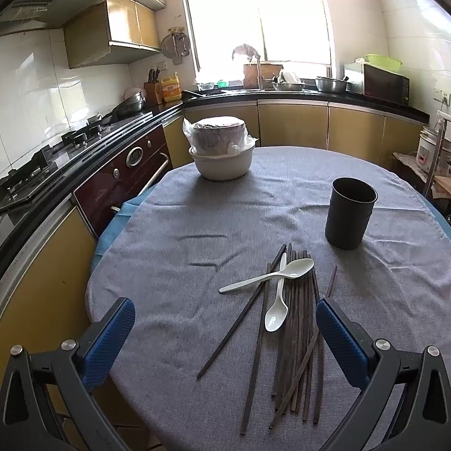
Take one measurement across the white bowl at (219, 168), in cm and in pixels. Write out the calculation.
Real size ≈ 15.0 cm
Edge pixels: (195, 164), (251, 163)
Size in pixels = √((251 - 195)² + (164 - 163)²) = 56 px
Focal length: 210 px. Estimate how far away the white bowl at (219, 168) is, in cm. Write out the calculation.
Distance = focal length · real size / size in pixels = 210 · 15.0 / 56 = 56.2 cm
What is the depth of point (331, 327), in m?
0.087
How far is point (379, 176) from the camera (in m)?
0.509
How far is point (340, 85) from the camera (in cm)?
108.3
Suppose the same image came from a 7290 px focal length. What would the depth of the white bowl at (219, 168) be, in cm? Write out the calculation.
Distance = focal length · real size / size in pixels = 7290 · 15.0 / 56 = 1952.7 cm
